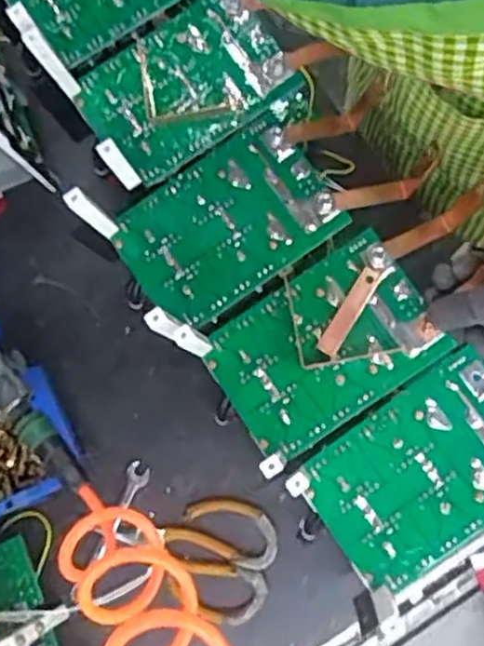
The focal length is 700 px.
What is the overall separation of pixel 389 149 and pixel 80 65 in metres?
0.320

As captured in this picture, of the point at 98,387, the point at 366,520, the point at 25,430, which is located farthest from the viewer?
the point at 98,387

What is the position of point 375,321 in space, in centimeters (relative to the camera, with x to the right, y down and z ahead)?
(10.2, -0.1, 52.7)

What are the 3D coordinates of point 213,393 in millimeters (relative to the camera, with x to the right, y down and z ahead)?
(-27, 67, 670)

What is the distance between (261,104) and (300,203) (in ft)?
0.295

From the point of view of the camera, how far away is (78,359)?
0.676m

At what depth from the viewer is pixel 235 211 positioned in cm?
55.0

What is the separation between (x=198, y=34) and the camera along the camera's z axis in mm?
572

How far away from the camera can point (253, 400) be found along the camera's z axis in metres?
0.531

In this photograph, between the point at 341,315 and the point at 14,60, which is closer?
the point at 341,315

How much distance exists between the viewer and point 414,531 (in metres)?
0.504

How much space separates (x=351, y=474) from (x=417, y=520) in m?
0.057

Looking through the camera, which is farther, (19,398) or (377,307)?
(19,398)

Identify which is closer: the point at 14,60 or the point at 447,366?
the point at 447,366

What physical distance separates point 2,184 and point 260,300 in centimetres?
28.7

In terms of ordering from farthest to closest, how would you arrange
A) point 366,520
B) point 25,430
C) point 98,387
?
1. point 98,387
2. point 25,430
3. point 366,520

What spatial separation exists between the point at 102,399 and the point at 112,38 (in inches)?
12.81

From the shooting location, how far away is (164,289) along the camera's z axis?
0.546 meters

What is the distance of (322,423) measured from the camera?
0.521 meters

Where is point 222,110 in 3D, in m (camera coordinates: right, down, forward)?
(-0.015, -0.173, 0.564)

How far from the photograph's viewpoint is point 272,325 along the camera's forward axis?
1.760 ft

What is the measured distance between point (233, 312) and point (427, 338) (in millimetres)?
150

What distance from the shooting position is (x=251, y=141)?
0.556 meters
